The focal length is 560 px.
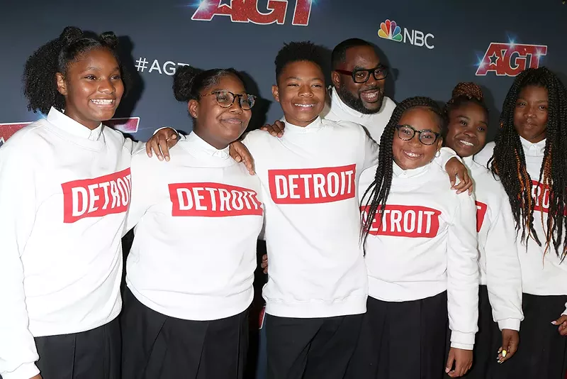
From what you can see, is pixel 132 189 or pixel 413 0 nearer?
pixel 132 189

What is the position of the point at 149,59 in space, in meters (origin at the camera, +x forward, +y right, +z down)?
(2.63, -0.63, -0.62)

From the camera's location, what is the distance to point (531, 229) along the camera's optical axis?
7.24 ft

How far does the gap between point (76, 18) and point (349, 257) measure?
162 centimetres

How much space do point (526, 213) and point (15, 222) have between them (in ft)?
6.04

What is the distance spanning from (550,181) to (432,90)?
3.69 feet

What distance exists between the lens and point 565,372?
2.30 metres

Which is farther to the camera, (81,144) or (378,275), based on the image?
(378,275)

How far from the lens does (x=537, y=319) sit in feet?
7.36

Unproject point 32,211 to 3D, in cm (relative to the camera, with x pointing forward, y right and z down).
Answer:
(157, -71, 6)

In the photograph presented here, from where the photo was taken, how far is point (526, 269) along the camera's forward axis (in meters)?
2.22

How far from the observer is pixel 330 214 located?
2012mm

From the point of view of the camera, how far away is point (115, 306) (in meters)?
1.84

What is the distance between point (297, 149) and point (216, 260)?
52 centimetres

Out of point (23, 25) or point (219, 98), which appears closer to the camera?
point (219, 98)

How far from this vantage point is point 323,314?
2023 millimetres

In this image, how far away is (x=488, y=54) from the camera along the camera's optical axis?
3254 mm

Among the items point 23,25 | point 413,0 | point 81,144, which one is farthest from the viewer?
point 413,0

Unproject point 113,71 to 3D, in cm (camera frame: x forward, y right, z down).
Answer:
(175, -54, -37)

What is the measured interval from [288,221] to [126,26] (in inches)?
50.2

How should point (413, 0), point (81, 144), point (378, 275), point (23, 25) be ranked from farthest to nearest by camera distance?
point (413, 0)
point (23, 25)
point (378, 275)
point (81, 144)

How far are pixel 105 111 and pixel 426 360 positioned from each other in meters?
1.41

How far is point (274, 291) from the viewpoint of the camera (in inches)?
81.3
